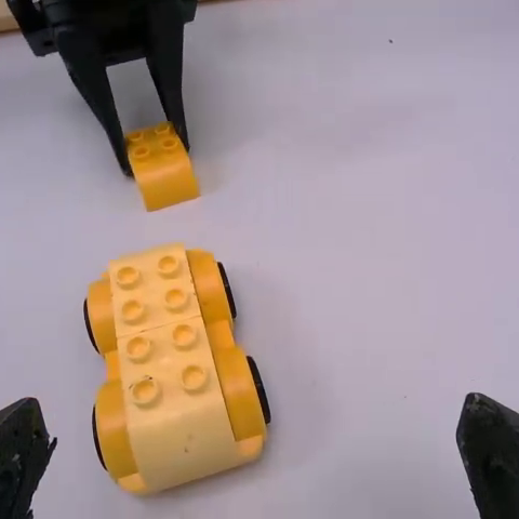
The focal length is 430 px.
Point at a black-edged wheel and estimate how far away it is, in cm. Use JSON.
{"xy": [250, 359], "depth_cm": 16.1}
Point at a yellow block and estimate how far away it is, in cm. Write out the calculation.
Pixel: (158, 157)
Edge pixels: (134, 174), (188, 157)
Apparent size = √((188 - 134)² + (174 - 157)²) = 57 px
Physical size ≈ 3.1 cm
Depth = focal length · physical size / apparent size = 430 · 3.1 / 57 = 23.4 cm
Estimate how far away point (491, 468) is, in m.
0.082
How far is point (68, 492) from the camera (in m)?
0.158
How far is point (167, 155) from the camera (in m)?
0.239
